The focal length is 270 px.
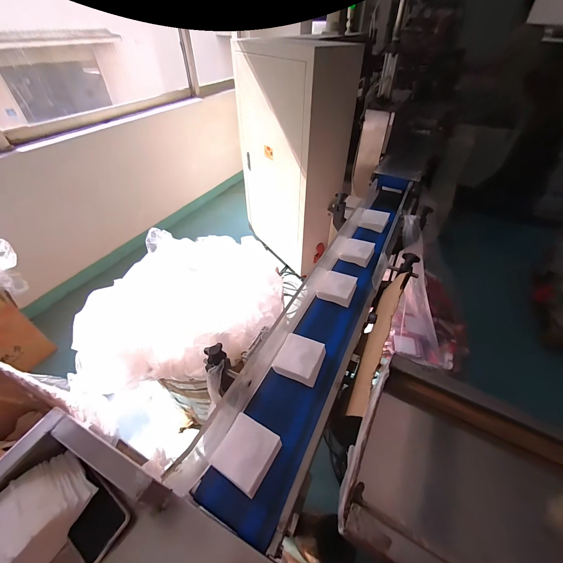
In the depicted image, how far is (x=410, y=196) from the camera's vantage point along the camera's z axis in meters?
1.17

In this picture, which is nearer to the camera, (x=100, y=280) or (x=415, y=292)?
(x=415, y=292)

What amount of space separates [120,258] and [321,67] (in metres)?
1.90

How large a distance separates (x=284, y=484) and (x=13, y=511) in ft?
1.31

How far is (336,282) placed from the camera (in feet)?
2.63

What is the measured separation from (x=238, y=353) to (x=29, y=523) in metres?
0.55

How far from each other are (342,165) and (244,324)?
1232 mm

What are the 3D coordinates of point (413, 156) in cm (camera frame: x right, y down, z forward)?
(100.5, -95.3, 206.9)

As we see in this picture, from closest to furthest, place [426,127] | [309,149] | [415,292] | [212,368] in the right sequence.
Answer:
[212,368]
[415,292]
[309,149]
[426,127]

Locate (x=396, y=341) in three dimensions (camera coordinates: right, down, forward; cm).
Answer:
(60.2, 31.6, 142.6)

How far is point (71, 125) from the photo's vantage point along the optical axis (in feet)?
6.15

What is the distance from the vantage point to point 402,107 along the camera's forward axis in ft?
6.36

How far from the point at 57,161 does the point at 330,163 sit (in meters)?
1.88

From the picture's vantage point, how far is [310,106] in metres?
1.26

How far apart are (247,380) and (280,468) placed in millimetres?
165

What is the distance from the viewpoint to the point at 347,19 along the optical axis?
2.07 meters

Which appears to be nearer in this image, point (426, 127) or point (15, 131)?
point (15, 131)

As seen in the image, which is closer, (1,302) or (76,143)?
(1,302)

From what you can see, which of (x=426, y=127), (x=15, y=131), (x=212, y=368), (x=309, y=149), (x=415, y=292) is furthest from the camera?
(x=426, y=127)

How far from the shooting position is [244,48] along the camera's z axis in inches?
58.82

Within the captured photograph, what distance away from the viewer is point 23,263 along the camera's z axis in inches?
74.46

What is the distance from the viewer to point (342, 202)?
107.3 centimetres

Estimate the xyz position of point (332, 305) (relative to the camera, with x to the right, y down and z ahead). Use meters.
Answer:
(0.146, 0.070, 0.783)
